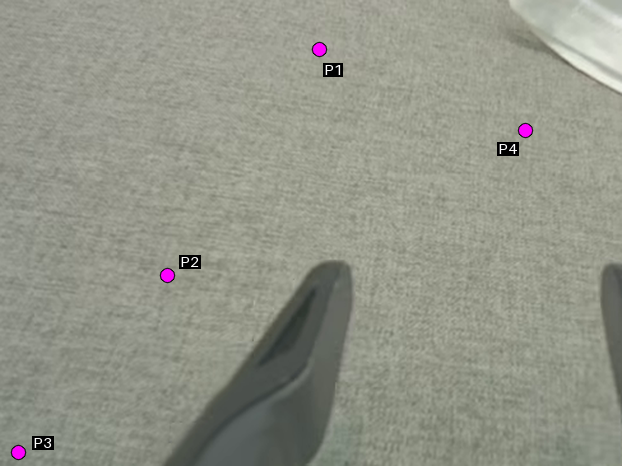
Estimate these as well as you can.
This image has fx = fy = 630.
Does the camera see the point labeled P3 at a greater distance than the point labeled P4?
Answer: no
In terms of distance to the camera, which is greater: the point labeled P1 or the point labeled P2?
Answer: the point labeled P1
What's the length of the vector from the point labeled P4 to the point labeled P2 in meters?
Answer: approximately 0.112 metres
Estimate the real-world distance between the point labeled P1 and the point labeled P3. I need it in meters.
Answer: approximately 0.145 metres
